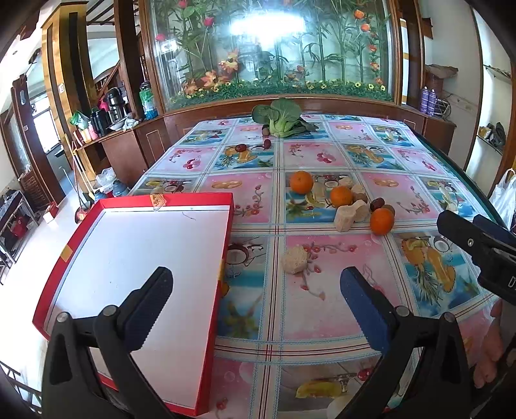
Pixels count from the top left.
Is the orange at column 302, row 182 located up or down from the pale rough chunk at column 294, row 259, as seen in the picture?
Up

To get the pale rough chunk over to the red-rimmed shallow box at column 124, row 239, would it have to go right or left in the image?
Left

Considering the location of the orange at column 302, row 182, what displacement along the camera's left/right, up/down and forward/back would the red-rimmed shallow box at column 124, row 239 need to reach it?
26.2 cm right / 8.3 cm up / 3.6 cm forward

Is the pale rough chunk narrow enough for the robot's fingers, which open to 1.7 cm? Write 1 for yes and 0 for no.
0

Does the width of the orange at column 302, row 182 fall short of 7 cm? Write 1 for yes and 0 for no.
1

